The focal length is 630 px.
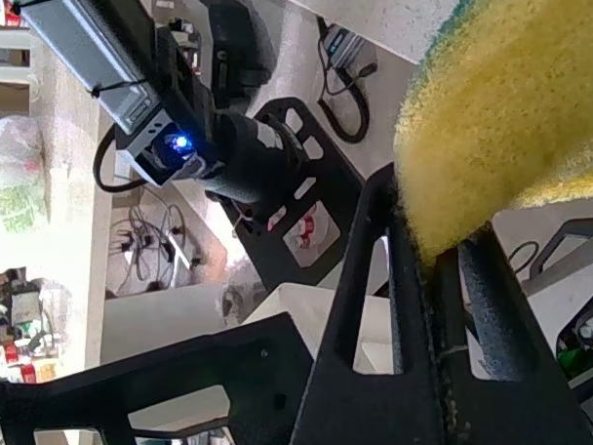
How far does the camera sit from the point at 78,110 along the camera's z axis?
4.429 feet

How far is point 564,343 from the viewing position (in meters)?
1.11

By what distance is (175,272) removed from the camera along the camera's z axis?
3136 millimetres

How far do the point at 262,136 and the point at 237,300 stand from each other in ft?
4.74

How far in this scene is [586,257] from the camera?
106.4 cm

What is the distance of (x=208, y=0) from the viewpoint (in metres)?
2.31

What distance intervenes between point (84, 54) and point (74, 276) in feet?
3.81

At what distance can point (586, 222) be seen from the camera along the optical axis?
1.08 meters

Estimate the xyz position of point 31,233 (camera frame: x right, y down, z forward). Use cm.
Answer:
(-65.0, 2.6, 162.3)

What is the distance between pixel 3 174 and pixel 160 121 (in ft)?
3.81

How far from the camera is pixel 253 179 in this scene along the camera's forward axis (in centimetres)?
64.2

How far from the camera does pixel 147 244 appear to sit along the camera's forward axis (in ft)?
11.14

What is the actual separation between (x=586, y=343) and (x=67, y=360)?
1.23 m

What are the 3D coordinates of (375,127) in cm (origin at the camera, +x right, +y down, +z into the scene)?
(24.1, -28.8, 188.0)

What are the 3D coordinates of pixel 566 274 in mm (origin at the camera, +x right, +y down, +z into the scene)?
(487, 94, 1096)

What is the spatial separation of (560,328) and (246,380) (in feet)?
3.08

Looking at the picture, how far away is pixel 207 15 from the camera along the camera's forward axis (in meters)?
2.25

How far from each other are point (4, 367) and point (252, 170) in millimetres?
1473
